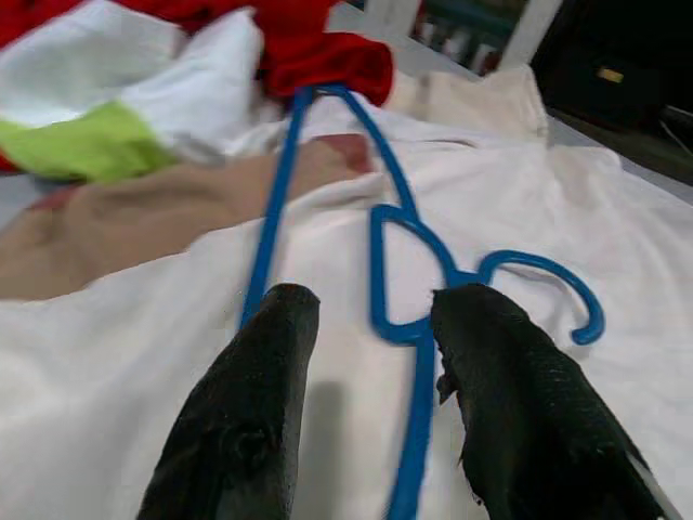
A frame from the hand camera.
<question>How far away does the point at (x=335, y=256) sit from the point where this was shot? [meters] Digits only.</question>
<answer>0.195</answer>
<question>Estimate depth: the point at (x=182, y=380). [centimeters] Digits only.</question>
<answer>13.9</answer>
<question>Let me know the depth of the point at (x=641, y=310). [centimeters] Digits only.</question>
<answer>24.5</answer>
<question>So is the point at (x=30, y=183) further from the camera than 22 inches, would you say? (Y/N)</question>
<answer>N</answer>
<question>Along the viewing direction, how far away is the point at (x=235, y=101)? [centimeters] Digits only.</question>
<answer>23.5</answer>
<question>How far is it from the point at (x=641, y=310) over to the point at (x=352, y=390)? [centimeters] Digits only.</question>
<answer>19.0</answer>
